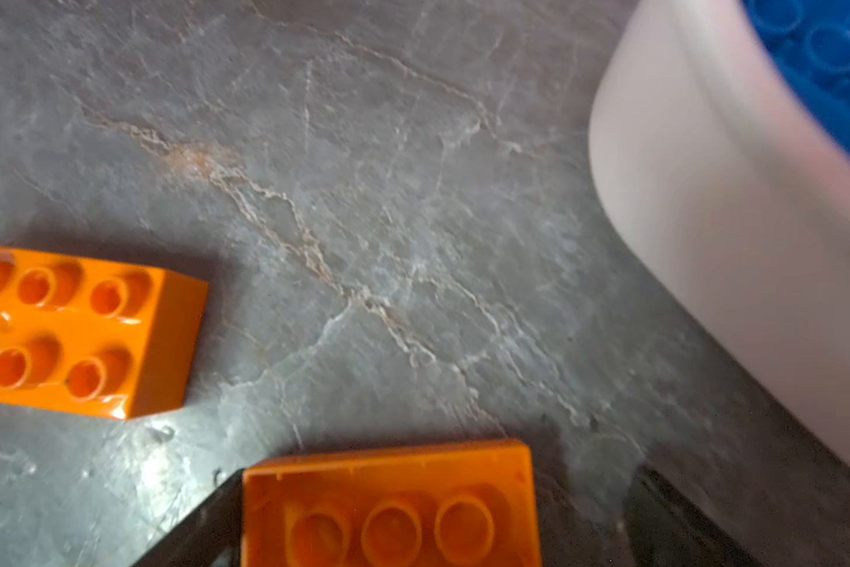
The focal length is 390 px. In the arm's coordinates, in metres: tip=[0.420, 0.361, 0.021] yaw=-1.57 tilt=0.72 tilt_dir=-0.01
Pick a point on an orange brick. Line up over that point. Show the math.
Orange brick: at (41, 330)
Where the gripper would land: (432, 495)
Gap right in the image: about -0.086 m
Gap up in the image: about 0.036 m
Image right, in the arm's axes = (cos(yaw), sin(yaw)) = (cos(-1.57), sin(-1.57)) = (0.001, -1.000)
Image up, in the arm's axes = (-sin(yaw), cos(yaw)) = (1.000, 0.001)
Move = gap right * image right + gap up * image up = -0.086 * (0.001, -1.000) + 0.036 * (1.000, 0.001) = (0.036, 0.086) m
Goal = tip + move = (0.420, 0.361) + (0.036, 0.086) = (0.456, 0.447) m
Length of the move = sqrt(0.036^2 + 0.086^2) = 0.093 m
Already lined up (within 0.02 m)? 0.093 >= 0.02, so no
